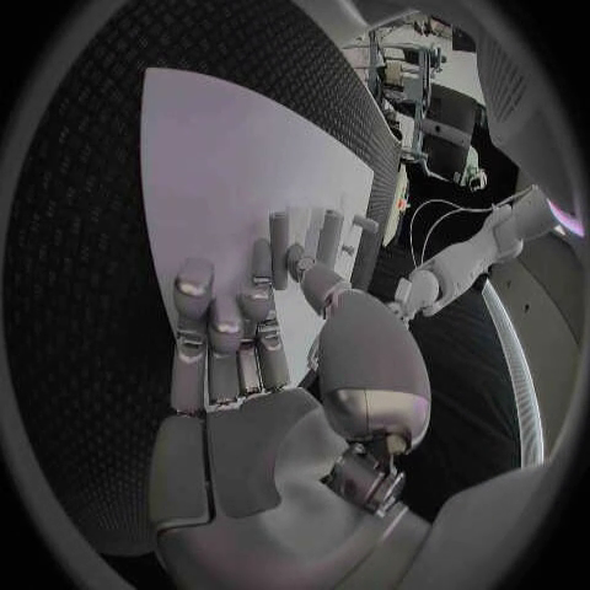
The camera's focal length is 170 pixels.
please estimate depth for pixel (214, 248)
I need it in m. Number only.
0.104
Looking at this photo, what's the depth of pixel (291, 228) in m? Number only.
0.141
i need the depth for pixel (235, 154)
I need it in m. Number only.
0.089
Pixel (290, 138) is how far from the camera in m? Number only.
0.115
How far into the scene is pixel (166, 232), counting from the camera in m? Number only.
0.075
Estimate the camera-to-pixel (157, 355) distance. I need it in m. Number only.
0.096
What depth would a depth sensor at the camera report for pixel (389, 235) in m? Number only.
1.196
